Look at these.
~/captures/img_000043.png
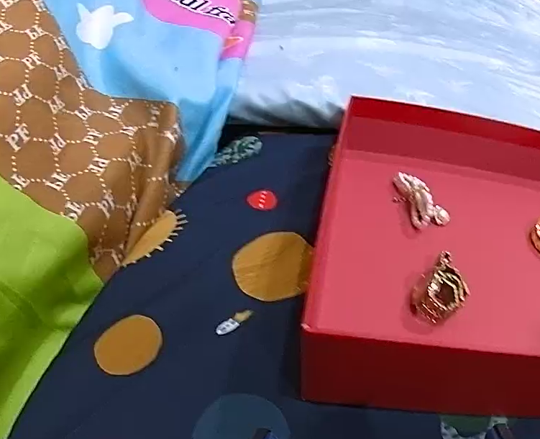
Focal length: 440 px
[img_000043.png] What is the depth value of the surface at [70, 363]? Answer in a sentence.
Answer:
Its depth is about 7.9 in.
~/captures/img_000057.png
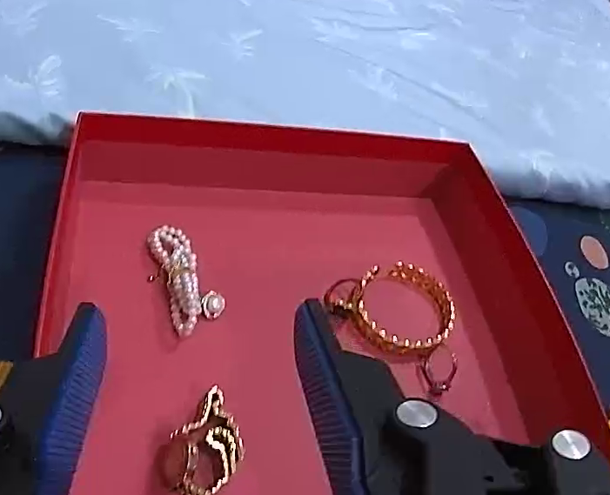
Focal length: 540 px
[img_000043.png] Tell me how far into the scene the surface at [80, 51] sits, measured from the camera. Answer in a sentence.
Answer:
The camera is 13.0 in from the surface at [80, 51].
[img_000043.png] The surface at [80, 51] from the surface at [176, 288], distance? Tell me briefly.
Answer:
9.1 in
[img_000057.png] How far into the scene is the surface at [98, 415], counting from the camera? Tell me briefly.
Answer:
8.1 in from the camera.
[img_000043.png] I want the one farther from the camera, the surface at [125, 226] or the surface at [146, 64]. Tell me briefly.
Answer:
Probably the surface at [146, 64].
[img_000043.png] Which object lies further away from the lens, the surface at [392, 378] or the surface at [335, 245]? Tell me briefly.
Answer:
The surface at [335, 245], by depth.
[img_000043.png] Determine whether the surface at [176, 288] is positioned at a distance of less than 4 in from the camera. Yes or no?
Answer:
no
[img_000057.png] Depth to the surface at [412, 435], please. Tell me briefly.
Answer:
3.1 in, roughly.
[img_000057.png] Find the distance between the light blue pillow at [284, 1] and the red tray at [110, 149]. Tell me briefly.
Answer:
Looks like 9.7 in.
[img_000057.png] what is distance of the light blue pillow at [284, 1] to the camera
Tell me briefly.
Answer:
Roughly 17.1 in from the viewpoint.
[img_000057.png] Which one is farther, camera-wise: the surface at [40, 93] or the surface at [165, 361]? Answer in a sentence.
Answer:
The surface at [40, 93] is the more distant one.
